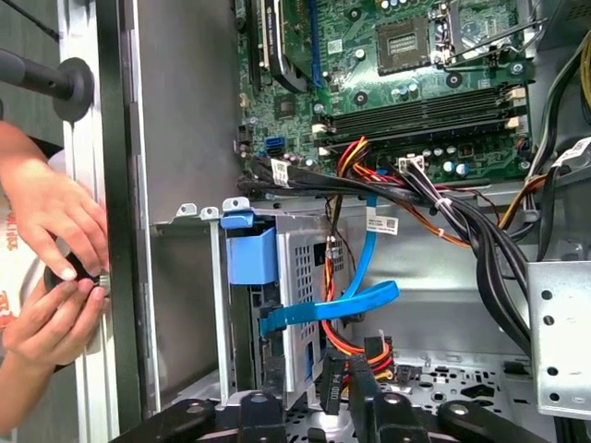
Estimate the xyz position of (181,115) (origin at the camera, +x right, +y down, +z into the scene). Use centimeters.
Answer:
(-8.6, -8.4, 28.0)

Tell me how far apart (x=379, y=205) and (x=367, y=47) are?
13.9 cm

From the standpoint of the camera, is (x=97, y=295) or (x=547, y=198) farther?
(x=97, y=295)

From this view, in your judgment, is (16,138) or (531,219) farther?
(16,138)

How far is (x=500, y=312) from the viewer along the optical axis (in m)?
0.181

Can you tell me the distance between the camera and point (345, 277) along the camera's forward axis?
11.90 inches

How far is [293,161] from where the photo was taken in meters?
0.330

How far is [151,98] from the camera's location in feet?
0.807

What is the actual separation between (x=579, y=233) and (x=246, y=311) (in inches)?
6.97

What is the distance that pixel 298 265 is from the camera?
224 mm

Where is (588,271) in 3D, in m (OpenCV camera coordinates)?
(0.112, 0.018, 0.137)

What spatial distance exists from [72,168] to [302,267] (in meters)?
0.409

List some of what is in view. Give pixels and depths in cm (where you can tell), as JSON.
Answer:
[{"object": "case wall", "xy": [176, 138], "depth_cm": 27.4}, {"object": "blue flat cable", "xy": [332, 309]}]

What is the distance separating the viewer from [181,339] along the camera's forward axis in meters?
0.263

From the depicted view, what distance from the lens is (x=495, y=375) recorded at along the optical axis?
0.901 ft

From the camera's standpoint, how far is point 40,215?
418mm

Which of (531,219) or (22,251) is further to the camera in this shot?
(22,251)

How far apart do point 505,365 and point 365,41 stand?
28.9cm
